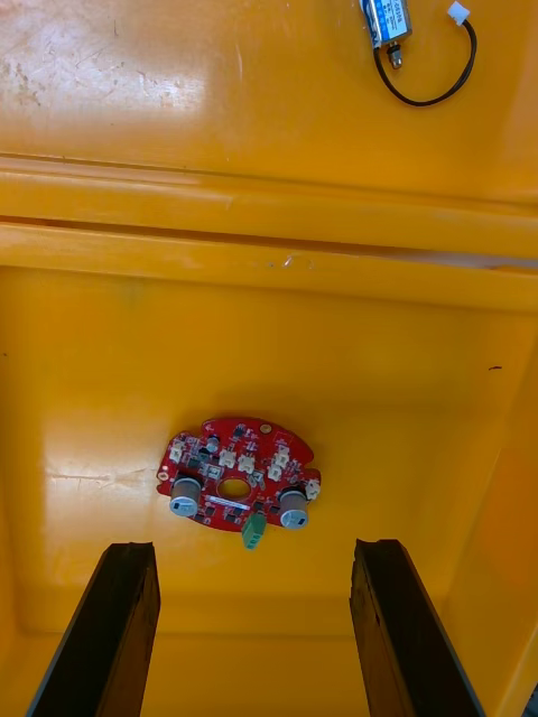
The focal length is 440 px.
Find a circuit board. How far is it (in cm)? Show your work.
Location: (258, 459)
Edges: (157, 475), (319, 475)
Size in the image = 319 - 157 = 162 px
True size: about 9.3 cm
Distance = focal length * true size / size in the image = 440 * 9.3 / 162 = 25.3 cm
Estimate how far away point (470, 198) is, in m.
0.214
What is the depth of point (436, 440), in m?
0.261
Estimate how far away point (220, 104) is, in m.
0.194
